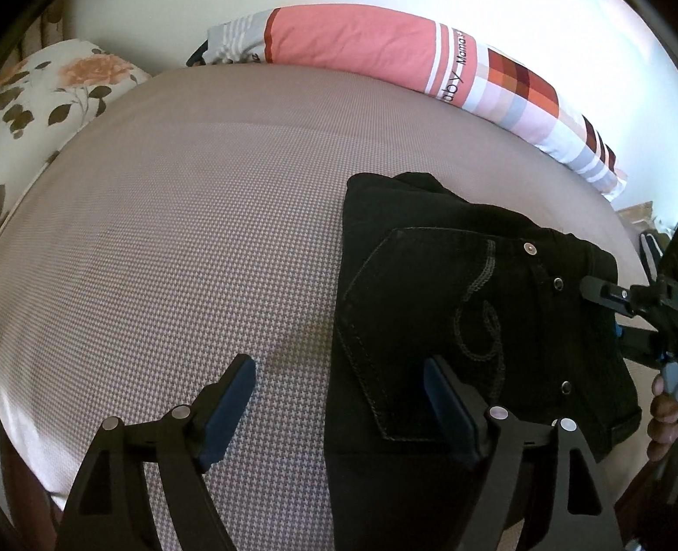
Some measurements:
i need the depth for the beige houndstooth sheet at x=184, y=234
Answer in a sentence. The beige houndstooth sheet at x=184, y=234 sits about 157 mm away.
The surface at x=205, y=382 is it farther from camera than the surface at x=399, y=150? no
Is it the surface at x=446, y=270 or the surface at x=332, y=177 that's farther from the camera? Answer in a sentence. The surface at x=332, y=177 is more distant.
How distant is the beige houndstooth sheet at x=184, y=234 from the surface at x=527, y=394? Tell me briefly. About 225 mm, straight-line.
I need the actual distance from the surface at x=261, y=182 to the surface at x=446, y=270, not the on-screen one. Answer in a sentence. I'd say 147 mm.
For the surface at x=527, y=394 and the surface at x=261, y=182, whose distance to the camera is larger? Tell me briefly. The surface at x=261, y=182, I'd say.
